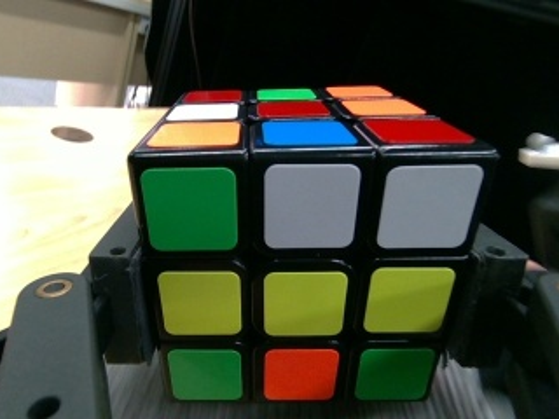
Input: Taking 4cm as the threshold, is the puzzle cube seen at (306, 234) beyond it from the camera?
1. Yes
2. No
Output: 1. Yes
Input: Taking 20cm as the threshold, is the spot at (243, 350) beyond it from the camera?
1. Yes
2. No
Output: 2. No
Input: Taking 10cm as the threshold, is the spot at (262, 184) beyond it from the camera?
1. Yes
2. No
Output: 2. No
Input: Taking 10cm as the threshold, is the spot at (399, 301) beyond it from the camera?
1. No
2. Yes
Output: 1. No
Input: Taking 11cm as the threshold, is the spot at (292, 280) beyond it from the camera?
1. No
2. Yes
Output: 1. No
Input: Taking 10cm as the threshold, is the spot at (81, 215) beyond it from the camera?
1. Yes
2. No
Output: 1. Yes
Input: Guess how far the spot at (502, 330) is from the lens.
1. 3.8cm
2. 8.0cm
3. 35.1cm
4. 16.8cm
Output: 2. 8.0cm
